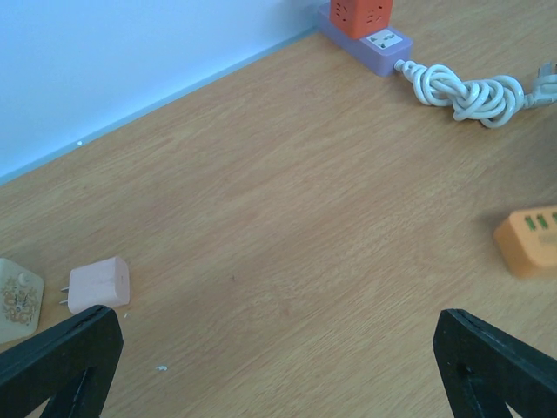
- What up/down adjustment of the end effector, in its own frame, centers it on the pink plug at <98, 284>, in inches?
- Go 4.5 in down.
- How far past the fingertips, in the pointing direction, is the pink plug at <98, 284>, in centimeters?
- About 15.9 cm.
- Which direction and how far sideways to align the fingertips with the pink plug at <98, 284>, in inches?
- Something like 6.1 in left.
